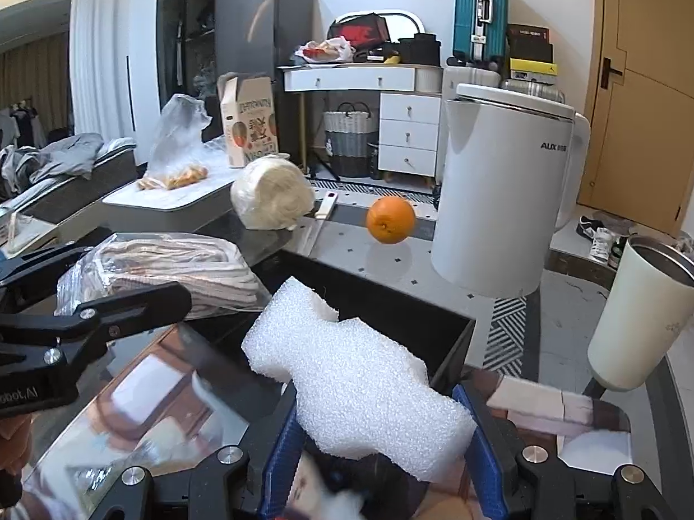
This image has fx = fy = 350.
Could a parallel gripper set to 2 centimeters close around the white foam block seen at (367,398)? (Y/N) N
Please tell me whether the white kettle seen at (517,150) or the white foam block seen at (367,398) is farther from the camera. the white kettle
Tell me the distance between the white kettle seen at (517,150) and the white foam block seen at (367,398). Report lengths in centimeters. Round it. 28 centimeters
